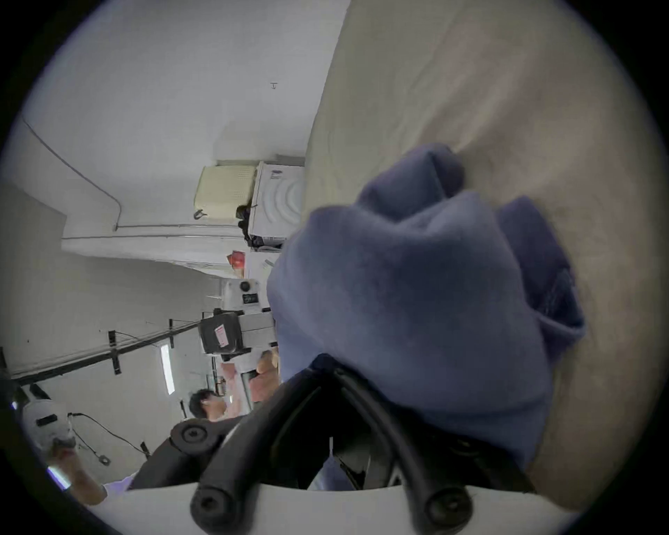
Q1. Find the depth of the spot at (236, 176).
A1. Approximately 127.7 cm.

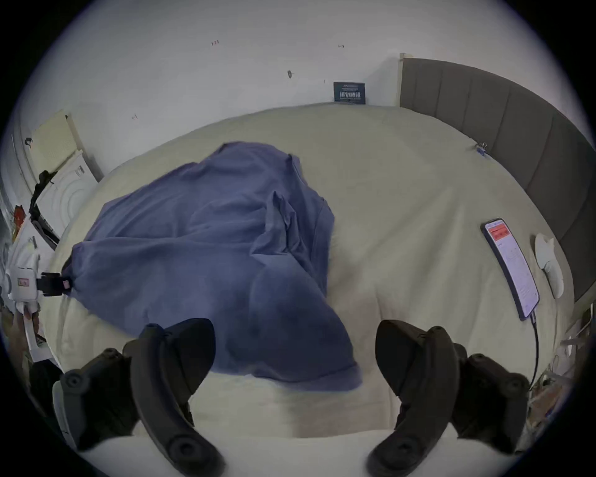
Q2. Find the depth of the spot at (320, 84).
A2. Approximately 68.0 cm.

